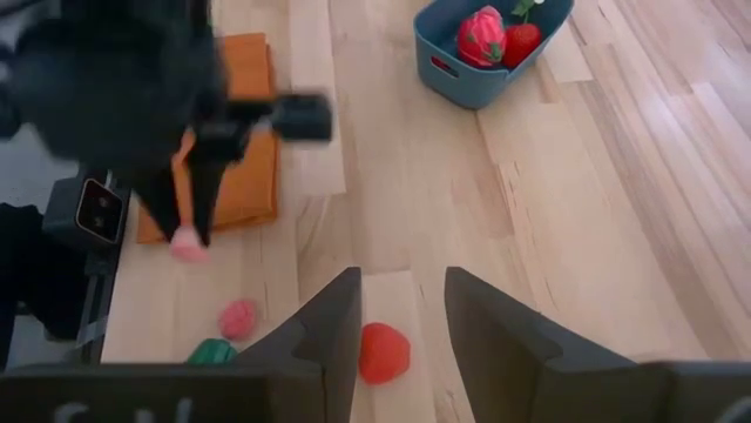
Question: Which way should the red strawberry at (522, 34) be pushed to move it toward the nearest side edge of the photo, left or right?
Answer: right

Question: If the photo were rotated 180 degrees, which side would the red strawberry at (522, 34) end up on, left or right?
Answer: left

